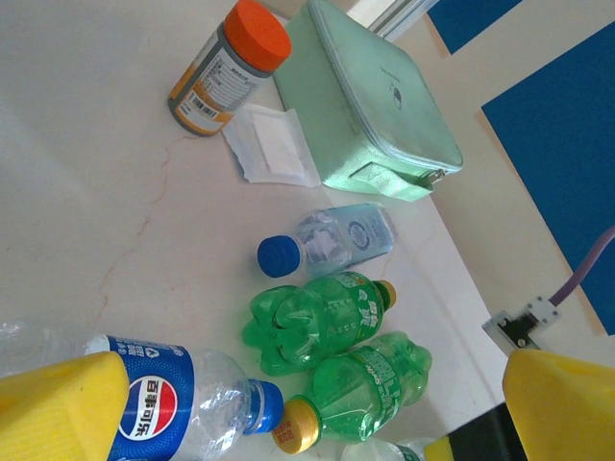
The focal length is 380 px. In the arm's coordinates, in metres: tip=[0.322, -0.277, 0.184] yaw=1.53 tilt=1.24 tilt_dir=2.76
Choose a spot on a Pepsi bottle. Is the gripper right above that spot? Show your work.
Pepsi bottle: pixel (164, 404)
Spot straight below the gripper: (134, 431)
Offset right in the picture ≈ 0.011 m
Offset up in the picture ≈ 0.011 m
Picture right, in the arm's axes = (cos(yaw), sin(yaw)) = (cos(1.53), sin(1.53)) = (0.041, 0.999)
Picture up, in the arm's axes = (-sin(yaw), cos(yaw)) = (-0.999, 0.041)
Move = offset right · picture right + offset up · picture up = 0.011 · (0.041, 0.999) + 0.011 · (-0.999, 0.041) = (-0.011, 0.011) m
Target = tip + move = (0.322, -0.277) + (-0.011, 0.011) = (0.311, -0.266) m
Distance to move = √((-0.011)² + 0.011²) = 0.016 m
Lined up (within 0.02 m)? 0.016 < 0.02, so yes
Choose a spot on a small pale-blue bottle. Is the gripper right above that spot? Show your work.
Small pale-blue bottle: pixel (336, 241)
Spot straight below the gripper: (134, 431)
Offset right in the picture ≈ 0.131 m
Offset up in the picture ≈ 0.159 m
Picture right, in the arm's axes = (cos(yaw), sin(yaw)) = (cos(1.53), sin(1.53)) = (0.041, 0.999)
Picture up, in the arm's axes = (-sin(yaw), cos(yaw)) = (-0.999, 0.041)
Move = offset right · picture right + offset up · picture up = 0.131 · (0.041, 0.999) + 0.159 · (-0.999, 0.041) = (-0.153, 0.137) m
Target = tip + move = (0.322, -0.277) + (-0.153, 0.137) = (0.169, -0.140) m
Distance to move = √((-0.153)² + 0.137²) = 0.205 m
Lined up (within 0.02 m)? 0.205 ≥ 0.02, so no
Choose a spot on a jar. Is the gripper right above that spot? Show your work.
Jar: pixel (226, 72)
Spot straight below the gripper: (134, 431)
Offset right in the picture ≈ -0.007 m, ignoring height (the point only appears right of the landing spot because of the viewpoint)
Offset up in the picture ≈ 0.239 m
Picture right, in the arm's axes = (cos(yaw), sin(yaw)) = (cos(1.53), sin(1.53)) = (0.041, 0.999)
Picture up, in the arm's axes = (-sin(yaw), cos(yaw)) = (-0.999, 0.041)
Move = offset right · picture right + offset up · picture up = -0.007 · (0.041, 0.999) + 0.239 · (-0.999, 0.041) = (-0.239, 0.003) m
Target = tip + move = (0.322, -0.277) + (-0.239, 0.003) = (0.083, -0.274) m
Distance to move = √((-0.239)² + 0.003²) = 0.239 m
Lined up (within 0.02 m)? 0.239 ≥ 0.02, so no
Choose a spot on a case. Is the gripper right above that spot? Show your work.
Case: pixel (370, 107)
Spot straight below the gripper: (134, 431)
Offset right in the picture ≈ 0.149 m
Offset up in the picture ≈ 0.323 m
Picture right, in the arm's axes = (cos(yaw), sin(yaw)) = (cos(1.53), sin(1.53)) = (0.041, 0.999)
Picture up, in the arm's axes = (-sin(yaw), cos(yaw)) = (-0.999, 0.041)
Move = offset right · picture right + offset up · picture up = 0.149 · (0.041, 0.999) + 0.323 · (-0.999, 0.041) = (-0.317, 0.162) m
Target = tip + move = (0.322, -0.277) + (-0.317, 0.162) = (0.005, -0.115) m
Distance to move = √((-0.317)² + 0.162²) = 0.356 m
Lined up (within 0.02 m)? 0.356 ≥ 0.02, so no
